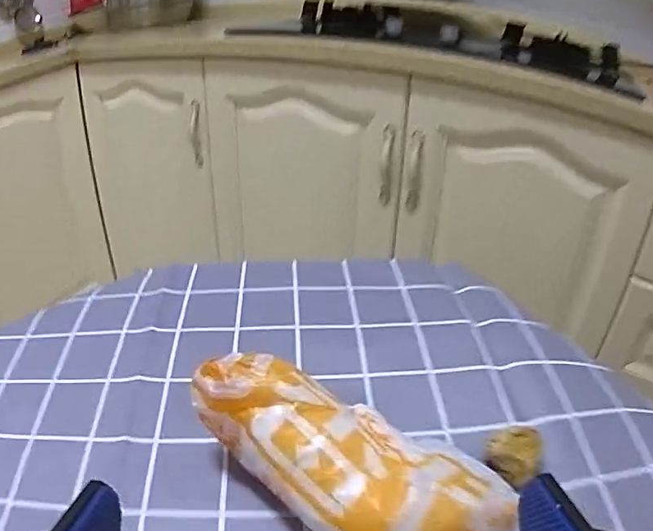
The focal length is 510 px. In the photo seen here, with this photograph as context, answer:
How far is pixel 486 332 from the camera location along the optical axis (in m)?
0.281

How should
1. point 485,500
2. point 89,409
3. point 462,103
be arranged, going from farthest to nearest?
point 462,103
point 89,409
point 485,500

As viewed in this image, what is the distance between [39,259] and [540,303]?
1115mm

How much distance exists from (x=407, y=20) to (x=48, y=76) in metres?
0.797

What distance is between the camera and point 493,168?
0.740 meters

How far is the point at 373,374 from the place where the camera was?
252mm

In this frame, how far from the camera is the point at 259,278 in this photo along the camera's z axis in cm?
32.5

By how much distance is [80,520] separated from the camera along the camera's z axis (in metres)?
0.082

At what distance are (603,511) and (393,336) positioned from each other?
146 mm

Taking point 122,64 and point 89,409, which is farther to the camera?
point 122,64

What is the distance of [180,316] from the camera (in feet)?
0.950

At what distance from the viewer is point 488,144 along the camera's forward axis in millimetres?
728

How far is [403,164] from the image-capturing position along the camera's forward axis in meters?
0.814

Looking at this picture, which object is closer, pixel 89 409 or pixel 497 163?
pixel 89 409

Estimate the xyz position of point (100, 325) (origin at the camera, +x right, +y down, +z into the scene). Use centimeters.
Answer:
(-13.6, 3.3, 28.1)

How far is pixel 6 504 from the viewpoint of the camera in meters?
0.174

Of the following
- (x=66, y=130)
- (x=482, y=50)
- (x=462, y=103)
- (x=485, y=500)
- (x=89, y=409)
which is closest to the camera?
(x=485, y=500)

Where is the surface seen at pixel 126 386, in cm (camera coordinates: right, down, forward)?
(-10.3, 6.0, 24.0)

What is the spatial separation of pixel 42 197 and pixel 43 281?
0.216 meters

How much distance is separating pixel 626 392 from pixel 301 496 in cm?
19.9

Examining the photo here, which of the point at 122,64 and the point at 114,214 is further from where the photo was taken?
the point at 114,214

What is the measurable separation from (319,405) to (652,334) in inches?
30.26

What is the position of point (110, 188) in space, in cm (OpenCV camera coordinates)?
(-54.4, -20.9, 119.7)
